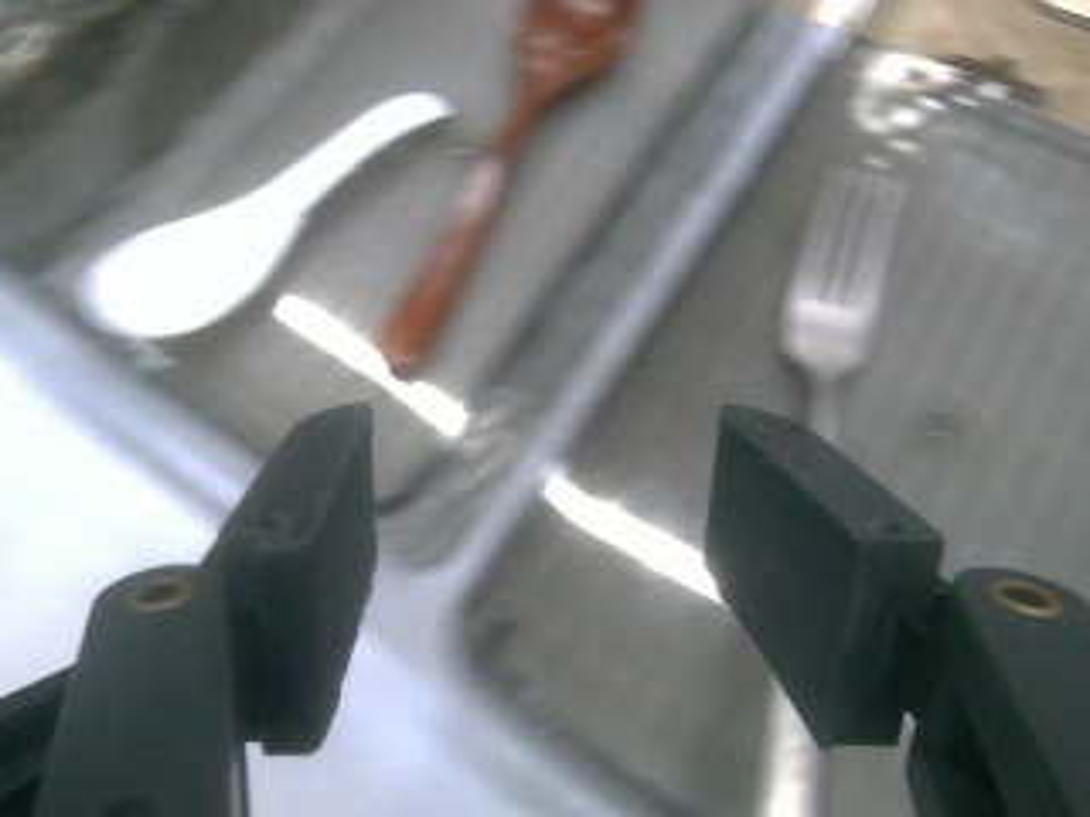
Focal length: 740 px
Going straight to the white spoon at x=189, y=267 from the brown spoon at x=573, y=59, does the wrist move toward the image's right or left side?
Answer:
left
Suppose a haze effect is added that grows stronger toward the bottom of the picture; which of the brown spoon at x=573, y=59 or the white spoon at x=189, y=267 looks hazier?
Answer:
the white spoon
If this image were projected onto a thin translucent screen, which side of the white spoon at x=189, y=267 would the brown spoon at x=573, y=59 seem to be on, right or left, to someone standing beside the projector?
Answer:
right
